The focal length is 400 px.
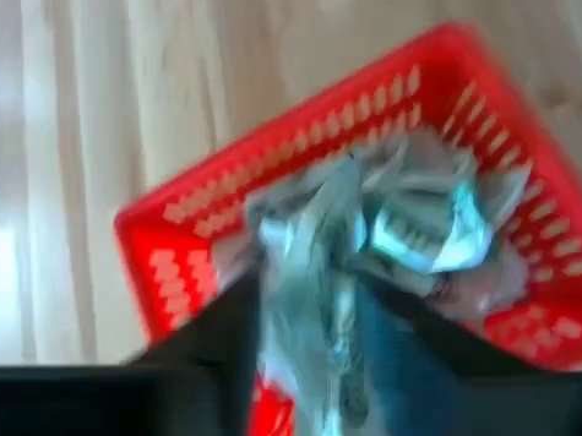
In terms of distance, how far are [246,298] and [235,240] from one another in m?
0.114

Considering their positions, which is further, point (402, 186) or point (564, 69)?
point (564, 69)

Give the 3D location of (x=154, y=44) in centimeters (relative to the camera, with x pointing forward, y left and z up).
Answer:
(25.0, 8.7, 11.0)

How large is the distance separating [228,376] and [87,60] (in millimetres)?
271

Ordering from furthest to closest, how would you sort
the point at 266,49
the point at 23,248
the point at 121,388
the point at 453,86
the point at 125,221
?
the point at 23,248, the point at 266,49, the point at 125,221, the point at 453,86, the point at 121,388

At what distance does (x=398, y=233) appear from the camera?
0.478 feet

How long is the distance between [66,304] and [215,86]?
158 millimetres

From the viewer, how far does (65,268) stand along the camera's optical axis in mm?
237

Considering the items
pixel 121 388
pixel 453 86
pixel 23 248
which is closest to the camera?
pixel 121 388

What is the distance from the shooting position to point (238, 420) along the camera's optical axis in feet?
0.242

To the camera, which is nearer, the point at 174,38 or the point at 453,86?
the point at 453,86

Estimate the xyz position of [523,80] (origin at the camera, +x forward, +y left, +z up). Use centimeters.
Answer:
(18.8, -10.9, 6.4)

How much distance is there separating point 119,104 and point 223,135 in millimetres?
79

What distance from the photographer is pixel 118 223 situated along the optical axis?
6.54 inches

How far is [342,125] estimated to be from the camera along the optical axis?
5.99 inches

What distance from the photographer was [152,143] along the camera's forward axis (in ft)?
0.776

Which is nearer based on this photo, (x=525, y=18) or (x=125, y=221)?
(x=125, y=221)

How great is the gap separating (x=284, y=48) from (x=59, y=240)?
180 millimetres

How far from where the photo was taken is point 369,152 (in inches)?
6.12

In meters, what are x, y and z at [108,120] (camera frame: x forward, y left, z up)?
(0.249, 0.116, 0.062)

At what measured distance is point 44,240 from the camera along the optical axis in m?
0.245

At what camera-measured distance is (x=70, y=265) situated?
0.237 m
